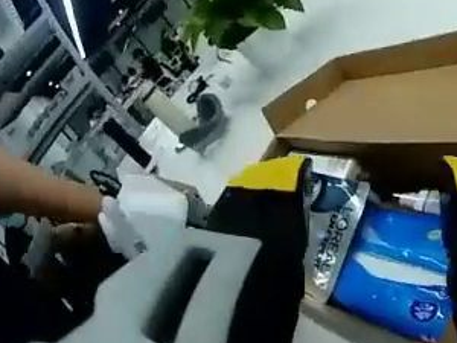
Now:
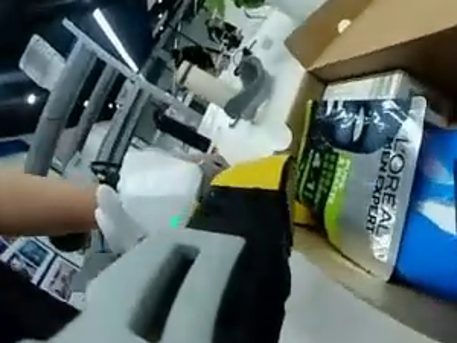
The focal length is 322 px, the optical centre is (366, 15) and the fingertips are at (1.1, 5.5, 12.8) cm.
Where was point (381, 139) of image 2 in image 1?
[333, 205]
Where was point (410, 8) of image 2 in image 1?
[366, 109]
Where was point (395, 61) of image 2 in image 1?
[349, 150]
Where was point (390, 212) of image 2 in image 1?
[333, 256]
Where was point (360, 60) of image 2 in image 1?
[321, 142]
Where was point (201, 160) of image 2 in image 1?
[185, 190]
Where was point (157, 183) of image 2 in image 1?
[154, 204]
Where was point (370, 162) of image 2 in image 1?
[322, 219]
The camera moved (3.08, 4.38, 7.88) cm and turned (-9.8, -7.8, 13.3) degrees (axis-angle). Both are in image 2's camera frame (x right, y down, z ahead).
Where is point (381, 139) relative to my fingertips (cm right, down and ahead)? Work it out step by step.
Same point in image 1: (333, 205)
Lens distortion: large, but it mostly cancels out here
With the camera's turn undone = (333, 205) rotated by (9.8, 7.8, -13.3) degrees = (413, 135)
Parallax in x = 413 - 381 = 32 px
Pixels from centre = 413 - 366 = 47 px
Depth = (focal length * move right - pixels from centre * move ahead) / parallax = (322 * 3.08 - 47 * 7.88) / 32 = (991.76 - 370.36) / 32 = 621.4 / 32 = 19.4 cm
Right of the camera ≈ 0.9 cm
Down from the camera ≈ 7.9 cm
Offset = (right, down, depth) - fingertips = (0.9, 7.9, 19.4) - (1.1, 5.5, 12.8) = (-0.2, 2.4, 6.6) cm
Is that point where the fingertips would close? no
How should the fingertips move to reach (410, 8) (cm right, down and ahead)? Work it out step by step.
Same point in image 1: (366, 109)
Lens distortion: too large to triangulate
Depth by eye ≈ 26.8 cm
Right of the camera = (x - centre x) * depth / focal length = (410 - 366) * 26.8 / 322 = 3.7 cm
Down from the camera = (y - centre y) * depth / focal length = (8 - 15) * 26.8 / 322 = -0.6 cm
Offset = (right, down, depth) - fingertips = (3.7, -0.6, 26.8) - (1.1, 5.5, 12.8) = (2.6, -6.1, 14.0) cm
Is that point where the fingertips would close? no
